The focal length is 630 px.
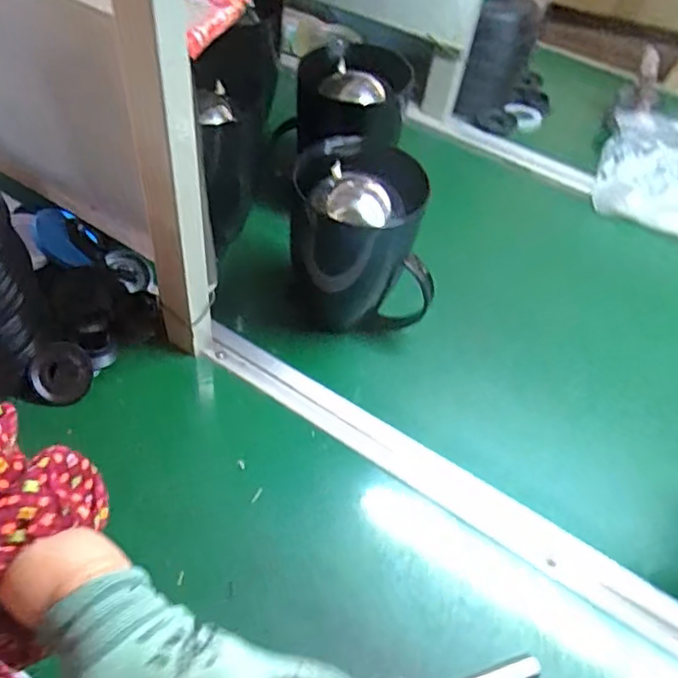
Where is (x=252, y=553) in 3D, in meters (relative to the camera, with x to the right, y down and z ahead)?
(-0.080, 0.193, 0.553)

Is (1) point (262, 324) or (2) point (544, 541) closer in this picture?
(2) point (544, 541)

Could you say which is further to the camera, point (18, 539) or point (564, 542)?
point (564, 542)

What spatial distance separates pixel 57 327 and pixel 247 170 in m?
0.283

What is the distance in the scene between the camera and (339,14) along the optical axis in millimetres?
1028

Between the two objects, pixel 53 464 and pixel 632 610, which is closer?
pixel 53 464

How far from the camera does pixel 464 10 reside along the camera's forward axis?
925 mm

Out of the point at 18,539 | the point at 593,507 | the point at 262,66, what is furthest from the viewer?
the point at 262,66

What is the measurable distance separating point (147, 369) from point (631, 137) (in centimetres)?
72.5

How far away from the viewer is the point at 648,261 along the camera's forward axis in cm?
87.9

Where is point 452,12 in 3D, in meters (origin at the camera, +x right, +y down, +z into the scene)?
(0.155, -0.463, 0.935)

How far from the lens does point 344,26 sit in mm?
1050

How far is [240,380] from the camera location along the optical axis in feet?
2.188

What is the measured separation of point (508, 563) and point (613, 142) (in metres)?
0.621

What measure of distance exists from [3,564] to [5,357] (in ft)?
1.131

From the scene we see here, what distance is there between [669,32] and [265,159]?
127.1 centimetres

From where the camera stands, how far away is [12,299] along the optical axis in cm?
57.7

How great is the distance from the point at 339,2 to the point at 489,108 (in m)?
0.288

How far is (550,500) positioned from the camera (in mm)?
646

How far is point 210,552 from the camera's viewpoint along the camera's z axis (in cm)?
55.2

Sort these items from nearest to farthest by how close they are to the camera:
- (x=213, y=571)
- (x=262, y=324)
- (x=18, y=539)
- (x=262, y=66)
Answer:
(x=18, y=539) < (x=213, y=571) < (x=262, y=324) < (x=262, y=66)

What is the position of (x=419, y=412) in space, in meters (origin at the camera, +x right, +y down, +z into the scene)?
(0.083, 0.080, 0.688)

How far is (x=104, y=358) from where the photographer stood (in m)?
0.646
